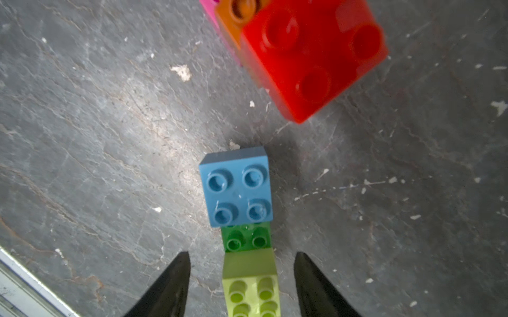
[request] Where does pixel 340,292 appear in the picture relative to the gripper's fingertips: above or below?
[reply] Below
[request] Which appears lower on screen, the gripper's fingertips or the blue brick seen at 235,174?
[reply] The gripper's fingertips
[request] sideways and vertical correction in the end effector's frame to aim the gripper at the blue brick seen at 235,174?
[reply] 0.5cm left and 4.5cm up
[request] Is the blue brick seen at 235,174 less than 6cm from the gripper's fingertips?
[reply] Yes
